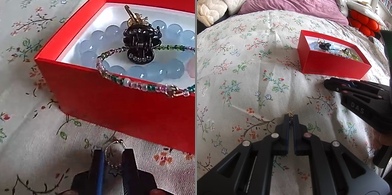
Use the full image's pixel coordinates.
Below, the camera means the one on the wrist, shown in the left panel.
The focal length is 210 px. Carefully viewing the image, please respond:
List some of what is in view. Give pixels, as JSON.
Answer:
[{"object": "blue bead bracelet", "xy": [147, 69]}, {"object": "thin silver hoop earring", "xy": [113, 151]}, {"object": "thin multicoloured bead bracelet", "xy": [130, 82]}]

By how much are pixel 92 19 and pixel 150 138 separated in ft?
0.314

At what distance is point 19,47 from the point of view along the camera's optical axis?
0.693ft

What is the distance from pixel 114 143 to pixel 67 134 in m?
0.033

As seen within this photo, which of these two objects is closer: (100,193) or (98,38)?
(100,193)

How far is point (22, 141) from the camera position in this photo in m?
0.139

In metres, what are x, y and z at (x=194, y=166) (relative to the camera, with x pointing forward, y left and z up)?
(0.109, -0.057, -0.041)

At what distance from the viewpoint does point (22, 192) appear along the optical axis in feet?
0.381

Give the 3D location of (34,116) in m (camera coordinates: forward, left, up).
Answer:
(0.152, 0.048, -0.014)

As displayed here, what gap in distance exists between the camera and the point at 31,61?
0.193 meters

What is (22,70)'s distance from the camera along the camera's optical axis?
0.186 meters

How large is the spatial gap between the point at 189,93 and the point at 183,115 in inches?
0.58

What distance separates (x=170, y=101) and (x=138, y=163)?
0.051m

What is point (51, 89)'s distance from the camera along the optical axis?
130 mm

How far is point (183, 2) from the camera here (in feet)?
0.427

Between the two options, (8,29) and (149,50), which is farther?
(8,29)

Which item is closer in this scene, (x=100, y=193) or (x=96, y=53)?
(x=100, y=193)

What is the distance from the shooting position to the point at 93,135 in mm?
135
